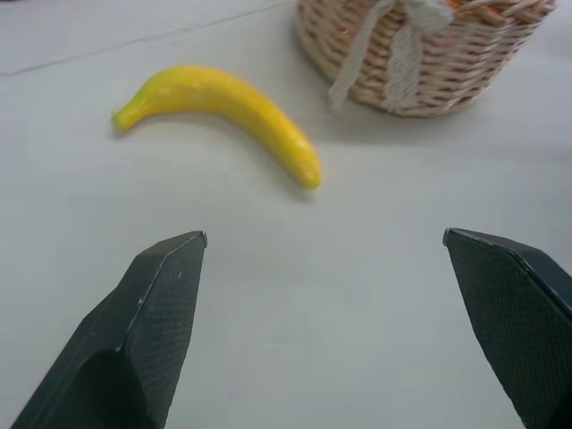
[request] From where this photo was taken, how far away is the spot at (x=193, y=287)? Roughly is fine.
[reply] Looks like 9 cm.
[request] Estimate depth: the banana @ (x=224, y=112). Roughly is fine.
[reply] That's 26 cm.
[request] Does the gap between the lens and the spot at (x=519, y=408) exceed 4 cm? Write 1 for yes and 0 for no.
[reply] 1
